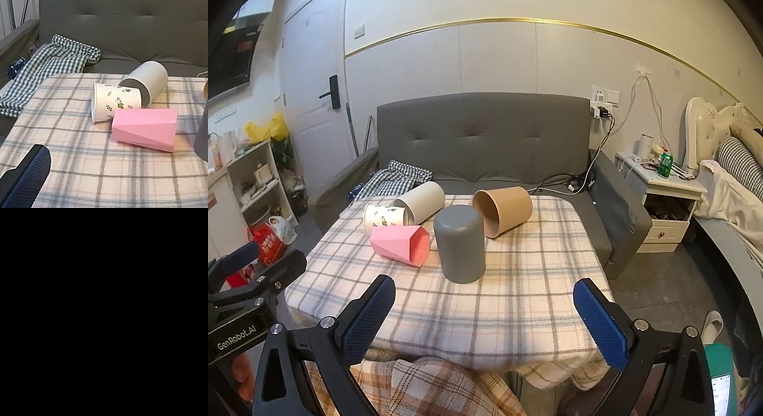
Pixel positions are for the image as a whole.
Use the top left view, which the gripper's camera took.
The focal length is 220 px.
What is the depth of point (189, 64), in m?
1.08
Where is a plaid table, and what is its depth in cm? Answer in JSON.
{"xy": [142, 184], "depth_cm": 27.9}
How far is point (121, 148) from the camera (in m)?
0.34
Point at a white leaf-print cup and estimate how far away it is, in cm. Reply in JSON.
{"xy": [115, 100], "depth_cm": 36.4}
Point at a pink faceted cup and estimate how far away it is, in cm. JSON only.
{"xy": [145, 128], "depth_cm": 31.4}
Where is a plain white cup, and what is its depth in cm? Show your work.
Pixel: (146, 78)
Opposite edges: (134, 69), (160, 93)
Apparent size = sqrt((160 - 134)^2 + (93 - 69)^2) = 35 px
True size ≈ 6.7 cm
Distance from the camera = focal length * true size / apparent size = 220 * 6.7 / 35 = 42.1 cm
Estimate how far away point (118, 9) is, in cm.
102.1
